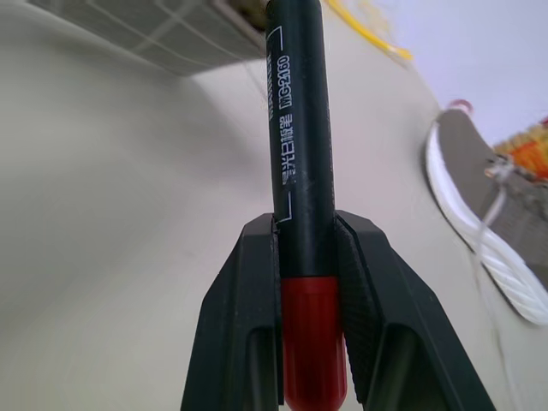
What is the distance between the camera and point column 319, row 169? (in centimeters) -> 9.1 centimeters
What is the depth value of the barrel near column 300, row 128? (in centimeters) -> 9.2 centimeters
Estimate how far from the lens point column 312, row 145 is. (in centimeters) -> 9.1 centimeters
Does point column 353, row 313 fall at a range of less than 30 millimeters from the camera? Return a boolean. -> false
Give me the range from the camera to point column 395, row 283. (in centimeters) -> 6.4 centimeters
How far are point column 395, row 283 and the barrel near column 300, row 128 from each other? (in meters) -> 0.048 meters
